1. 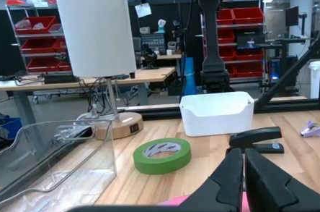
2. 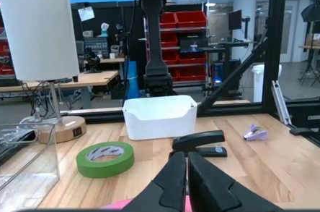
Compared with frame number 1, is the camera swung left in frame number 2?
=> no
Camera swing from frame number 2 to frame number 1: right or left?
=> left
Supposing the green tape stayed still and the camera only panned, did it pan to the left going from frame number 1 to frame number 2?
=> no
